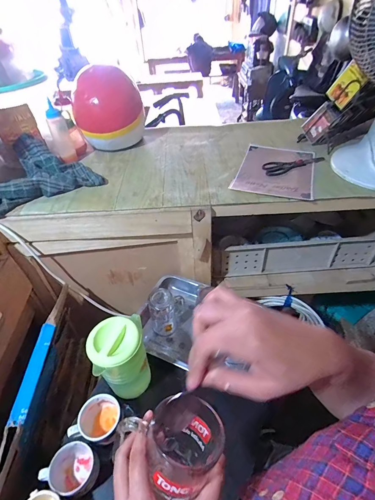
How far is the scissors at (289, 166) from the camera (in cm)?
86.4
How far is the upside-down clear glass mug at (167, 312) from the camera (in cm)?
78.3
